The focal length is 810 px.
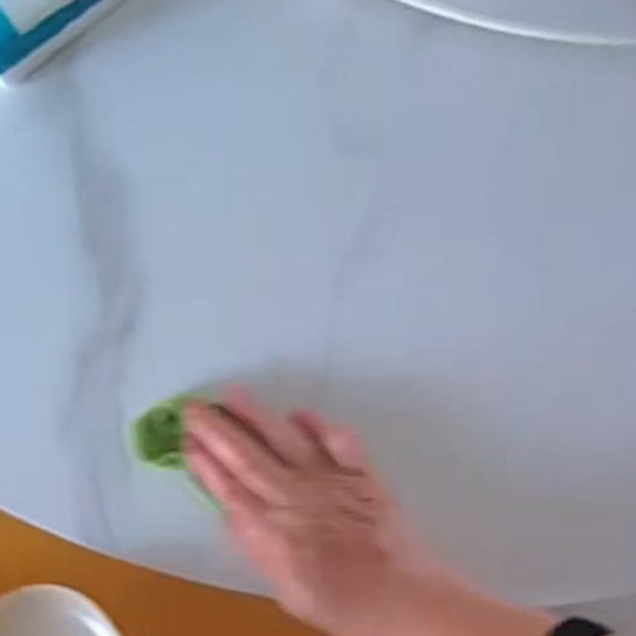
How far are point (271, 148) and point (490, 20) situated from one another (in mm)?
158

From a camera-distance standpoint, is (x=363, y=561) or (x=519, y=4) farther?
(x=519, y=4)

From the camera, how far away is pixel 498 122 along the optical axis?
20.64 inches

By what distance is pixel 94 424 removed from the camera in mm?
490

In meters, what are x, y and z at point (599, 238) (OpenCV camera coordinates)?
(0.169, -0.048, 0.517)

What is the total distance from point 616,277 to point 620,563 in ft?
0.559

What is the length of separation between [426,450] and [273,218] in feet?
0.565

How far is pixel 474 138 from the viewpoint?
1.723 ft

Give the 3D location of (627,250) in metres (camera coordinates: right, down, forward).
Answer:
(0.185, -0.040, 0.515)

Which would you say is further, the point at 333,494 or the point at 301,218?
the point at 301,218

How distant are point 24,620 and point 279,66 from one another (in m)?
0.369

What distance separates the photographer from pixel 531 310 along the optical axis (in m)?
0.514

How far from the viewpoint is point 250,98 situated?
0.523 metres

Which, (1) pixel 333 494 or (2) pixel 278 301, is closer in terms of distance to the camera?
(1) pixel 333 494

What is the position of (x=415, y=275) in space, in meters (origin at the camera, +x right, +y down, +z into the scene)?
(0.059, -0.026, 0.517)

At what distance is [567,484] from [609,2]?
294 millimetres

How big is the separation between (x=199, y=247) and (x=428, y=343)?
0.507ft

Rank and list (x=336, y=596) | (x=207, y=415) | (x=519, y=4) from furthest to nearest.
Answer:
(x=519, y=4) > (x=207, y=415) > (x=336, y=596)

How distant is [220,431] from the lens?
46.6 cm

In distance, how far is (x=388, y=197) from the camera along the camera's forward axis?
523 mm

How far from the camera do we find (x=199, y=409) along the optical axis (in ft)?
1.560

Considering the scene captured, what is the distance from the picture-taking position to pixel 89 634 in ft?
1.420

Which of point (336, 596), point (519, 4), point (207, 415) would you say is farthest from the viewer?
point (519, 4)
